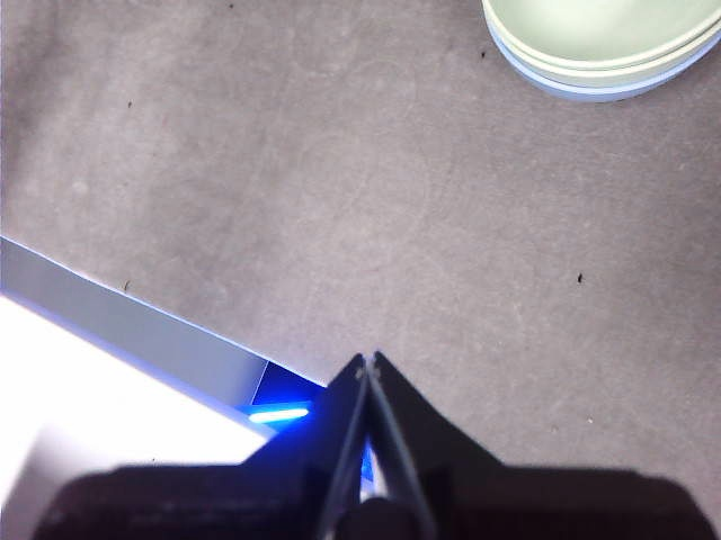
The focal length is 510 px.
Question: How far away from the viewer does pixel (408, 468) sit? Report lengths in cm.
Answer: 8.1 centimeters

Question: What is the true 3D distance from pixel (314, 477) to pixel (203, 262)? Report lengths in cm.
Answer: 36.3 centimeters

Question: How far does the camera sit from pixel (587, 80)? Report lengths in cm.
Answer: 27.8 centimeters

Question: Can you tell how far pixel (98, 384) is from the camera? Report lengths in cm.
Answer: 41.8 centimeters

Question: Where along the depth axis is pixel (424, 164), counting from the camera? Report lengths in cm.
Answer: 35.8 centimeters

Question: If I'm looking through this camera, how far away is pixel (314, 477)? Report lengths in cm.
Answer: 6.6 centimeters

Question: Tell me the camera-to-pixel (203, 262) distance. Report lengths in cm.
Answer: 40.5 centimeters

